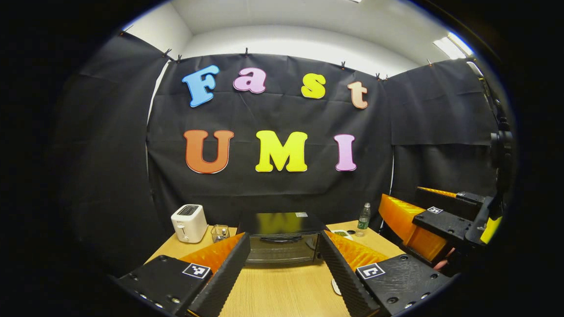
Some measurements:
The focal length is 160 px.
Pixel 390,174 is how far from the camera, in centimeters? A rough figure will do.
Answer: 92 centimeters.
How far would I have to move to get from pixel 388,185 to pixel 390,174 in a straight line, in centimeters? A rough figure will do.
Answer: Estimated: 9 centimeters.
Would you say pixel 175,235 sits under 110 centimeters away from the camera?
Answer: yep
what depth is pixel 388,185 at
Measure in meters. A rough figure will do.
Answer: Somewhere near 0.92 meters.
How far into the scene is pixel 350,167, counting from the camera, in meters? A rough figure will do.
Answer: Pixel 350,167 sits about 0.94 meters away.
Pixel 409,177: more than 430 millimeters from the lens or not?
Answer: yep
